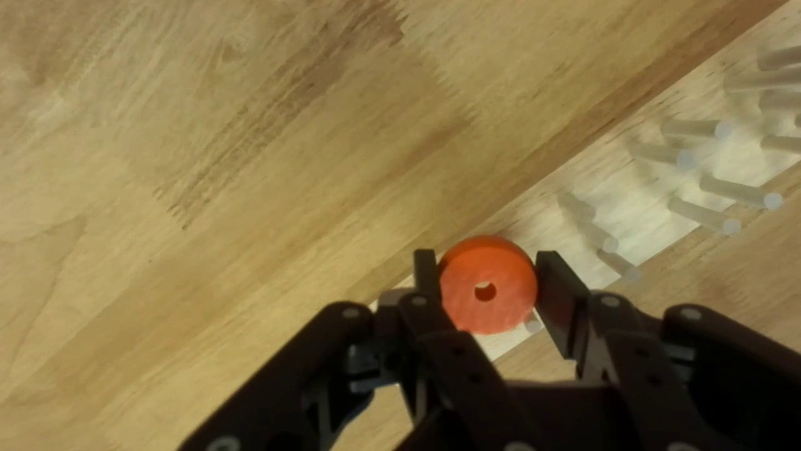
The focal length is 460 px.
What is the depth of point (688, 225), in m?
0.186
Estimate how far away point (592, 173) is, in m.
0.183
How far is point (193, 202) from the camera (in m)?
0.208
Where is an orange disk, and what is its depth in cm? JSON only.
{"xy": [489, 273], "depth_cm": 15.7}
